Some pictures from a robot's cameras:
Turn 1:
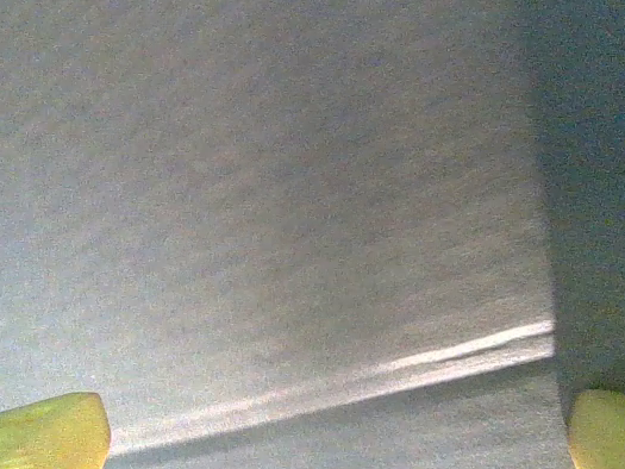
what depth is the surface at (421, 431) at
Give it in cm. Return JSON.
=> {"result_cm": 10.3}
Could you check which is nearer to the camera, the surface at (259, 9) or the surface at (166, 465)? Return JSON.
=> {"result": "surface at (259, 9)"}
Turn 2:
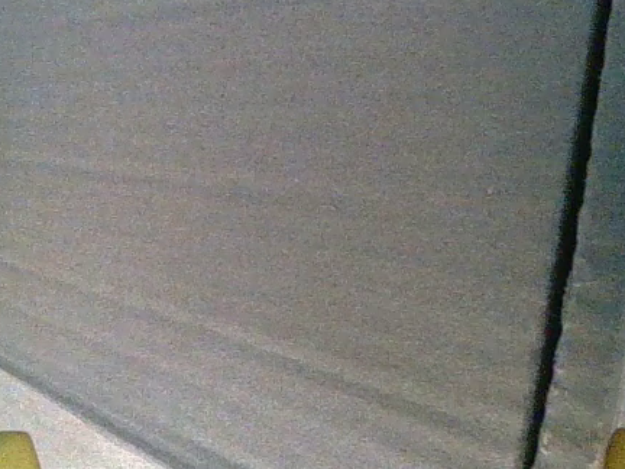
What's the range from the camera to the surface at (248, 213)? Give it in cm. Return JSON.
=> {"result_cm": 14.2}
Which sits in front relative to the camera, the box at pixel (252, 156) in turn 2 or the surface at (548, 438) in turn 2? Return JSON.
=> {"result": "surface at (548, 438) in turn 2"}
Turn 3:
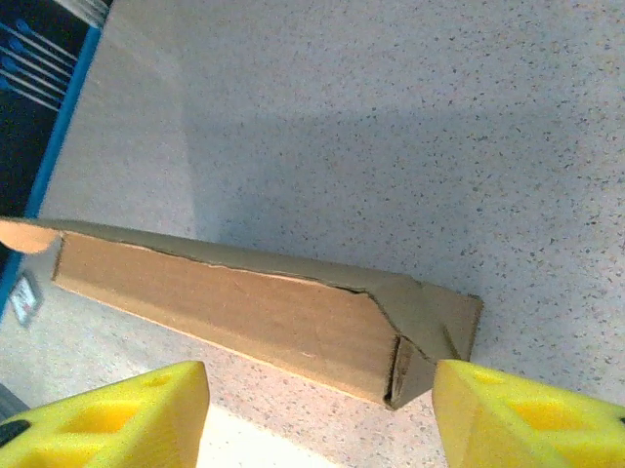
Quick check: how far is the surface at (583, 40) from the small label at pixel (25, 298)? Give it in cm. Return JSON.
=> {"result_cm": 78.5}
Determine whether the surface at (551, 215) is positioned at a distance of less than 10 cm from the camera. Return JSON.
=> {"result": false}
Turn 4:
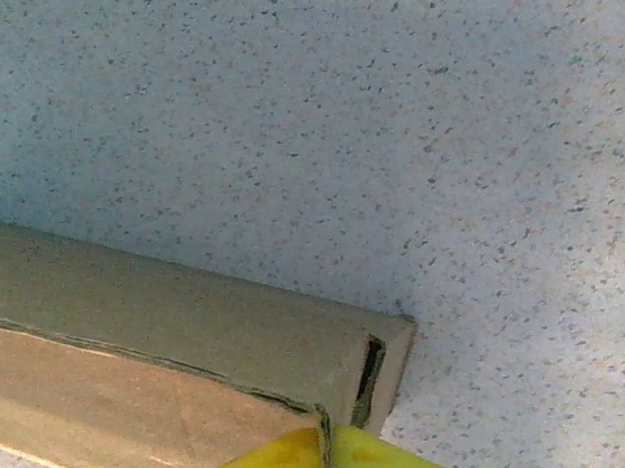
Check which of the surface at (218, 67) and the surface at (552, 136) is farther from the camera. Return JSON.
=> {"result": "surface at (218, 67)"}
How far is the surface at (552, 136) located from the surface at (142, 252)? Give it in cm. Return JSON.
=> {"result_cm": 23.6}
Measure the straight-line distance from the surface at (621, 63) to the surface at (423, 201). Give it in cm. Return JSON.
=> {"result_cm": 12.1}
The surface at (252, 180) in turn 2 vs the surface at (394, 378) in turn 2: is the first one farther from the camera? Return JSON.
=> {"result": true}
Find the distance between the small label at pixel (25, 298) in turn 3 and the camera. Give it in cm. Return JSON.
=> {"result_cm": 60.9}
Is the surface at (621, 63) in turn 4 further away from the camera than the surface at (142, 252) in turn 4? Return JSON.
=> {"result": false}
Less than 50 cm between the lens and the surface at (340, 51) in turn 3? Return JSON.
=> {"result": true}
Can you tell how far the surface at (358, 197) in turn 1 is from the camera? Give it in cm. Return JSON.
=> {"result_cm": 9.9}
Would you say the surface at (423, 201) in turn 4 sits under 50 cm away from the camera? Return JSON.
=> {"result": true}
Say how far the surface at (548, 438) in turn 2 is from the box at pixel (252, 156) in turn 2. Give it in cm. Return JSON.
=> {"result_cm": 9.0}
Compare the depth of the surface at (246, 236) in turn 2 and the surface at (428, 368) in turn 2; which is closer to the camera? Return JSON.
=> {"result": "surface at (428, 368) in turn 2"}
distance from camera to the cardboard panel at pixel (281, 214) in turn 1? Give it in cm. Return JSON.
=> {"result_cm": 10.7}
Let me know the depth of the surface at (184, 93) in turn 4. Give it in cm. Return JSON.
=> {"result_cm": 31.4}
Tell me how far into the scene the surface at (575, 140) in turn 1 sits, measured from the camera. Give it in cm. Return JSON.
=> {"result_cm": 8.1}
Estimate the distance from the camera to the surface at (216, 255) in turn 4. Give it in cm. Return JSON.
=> {"result_cm": 29.3}
